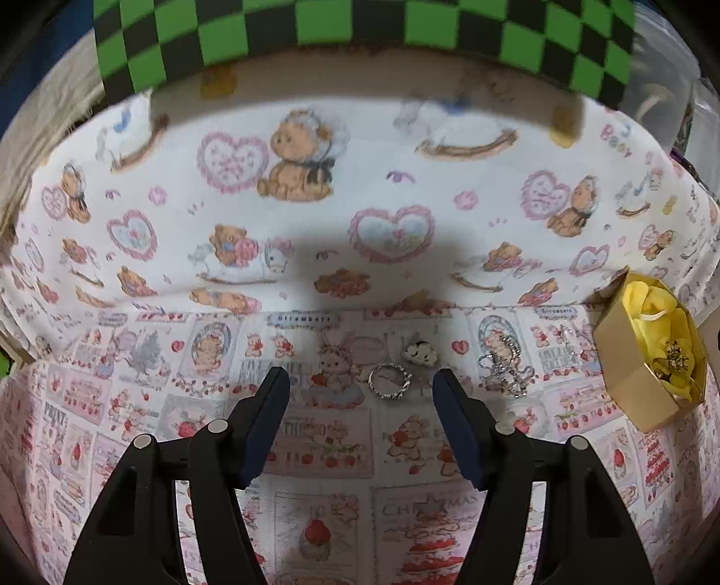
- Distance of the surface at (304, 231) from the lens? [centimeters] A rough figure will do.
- Somewhere near 11 centimeters.
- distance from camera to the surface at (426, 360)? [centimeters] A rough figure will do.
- About 15 centimeters.
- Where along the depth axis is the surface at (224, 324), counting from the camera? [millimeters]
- 158 millimeters from the camera.
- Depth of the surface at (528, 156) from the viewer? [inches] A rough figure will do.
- Somewhere near 3 inches.
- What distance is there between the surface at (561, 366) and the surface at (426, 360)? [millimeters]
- Roughly 91 millimeters in a straight line.
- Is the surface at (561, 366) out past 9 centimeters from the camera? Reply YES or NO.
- YES
